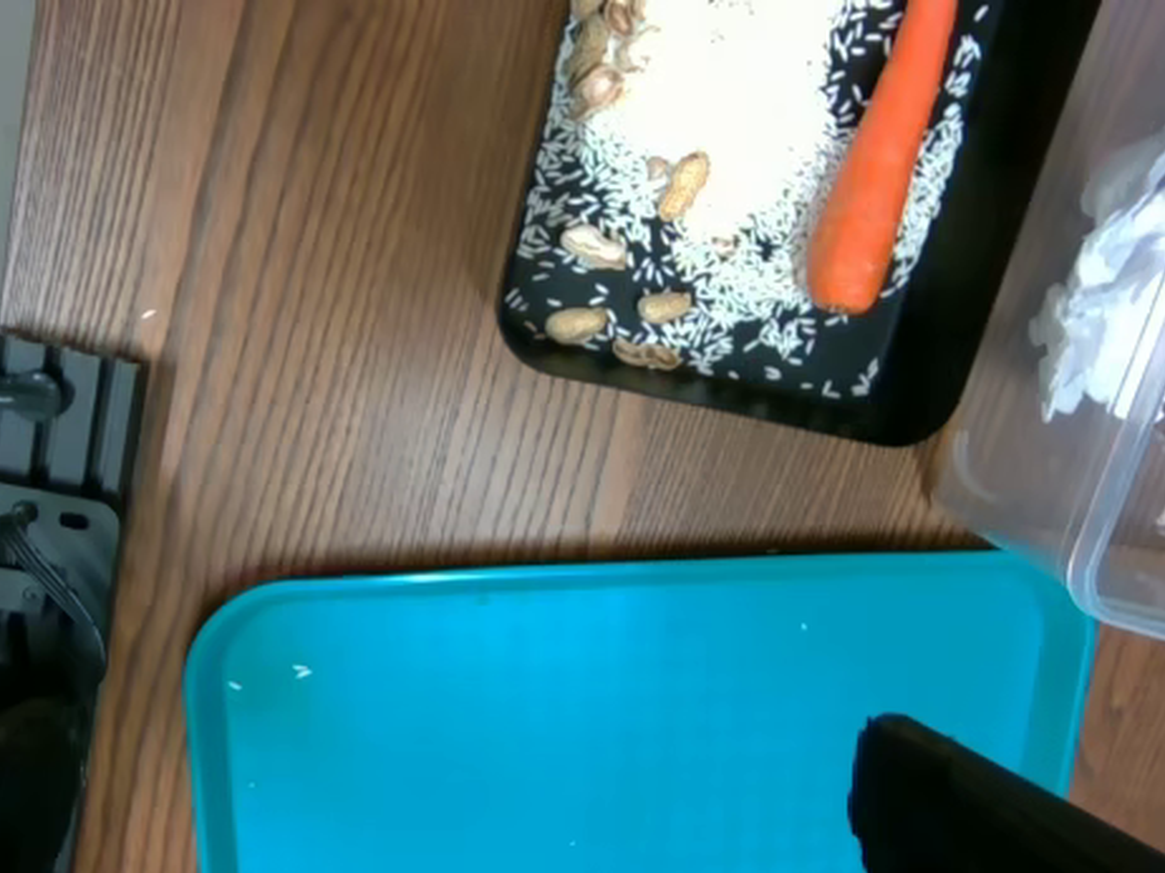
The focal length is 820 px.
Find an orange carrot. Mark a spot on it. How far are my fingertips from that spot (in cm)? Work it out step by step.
Where the fingertips would meet: pixel (459, 746), depth: about 9.5 cm
Orange carrot: pixel (853, 240), depth: about 31.0 cm
Ahead = object depth - fingertip depth = 31.0 - 9.5 = 21.5 cm
Right of the fingertips: about 14.8 cm
Down from the fingertips: about -11.6 cm
Total distance = sqrt(ahead^2 + right^2 + down^2) = sqrt(21.5^2 + 14.8^2 + (-11.6)^2) = 28.6 cm
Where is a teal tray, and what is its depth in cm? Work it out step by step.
Pixel: (528, 735)
Edge pixels: (193, 745), (1078, 725)
Apparent size = sqrt((1078 - 193)^2 + (745 - 725)^2) = 885 px
Actual size: about 41.5 cm
Distance = focal length * actual size / apparent size = 820 * 41.5 / 885 = 38.5 cm
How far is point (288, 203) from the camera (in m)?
0.31
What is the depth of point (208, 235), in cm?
31.4
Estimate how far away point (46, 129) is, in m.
0.30
